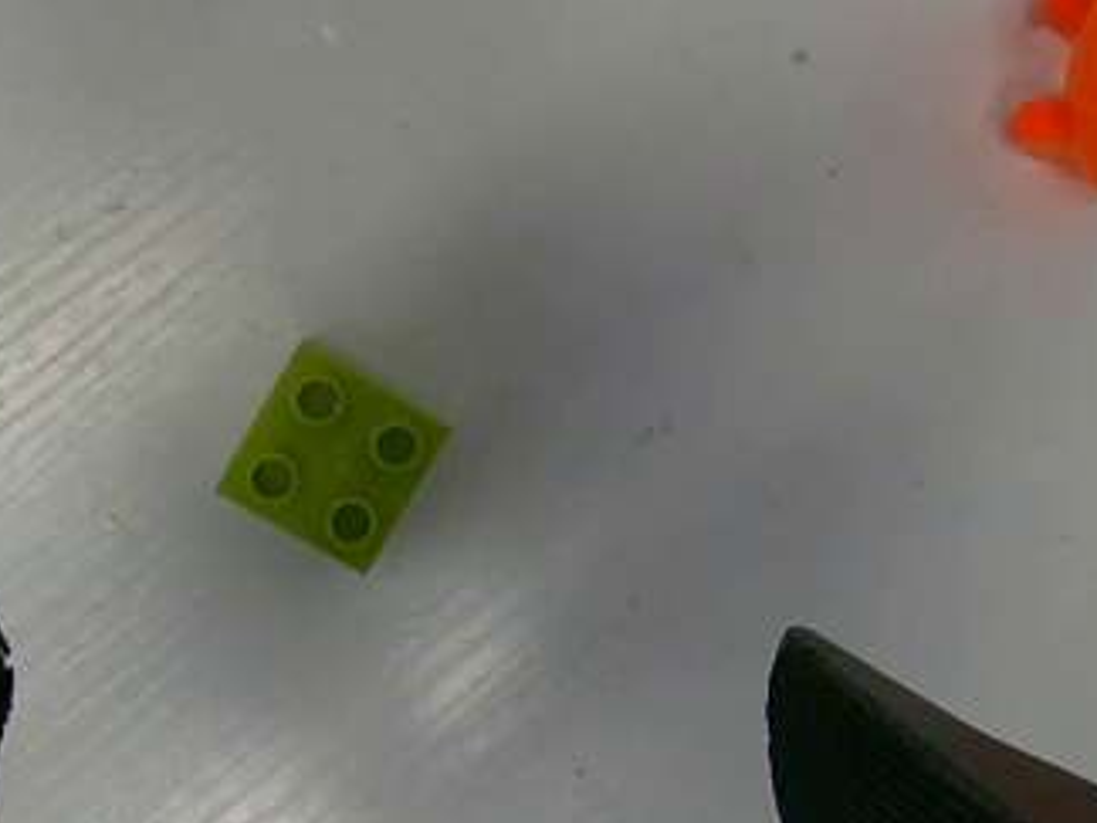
Across, is the lime-green studded brick bigger than 5 centimetres?
a. Yes b. No
b
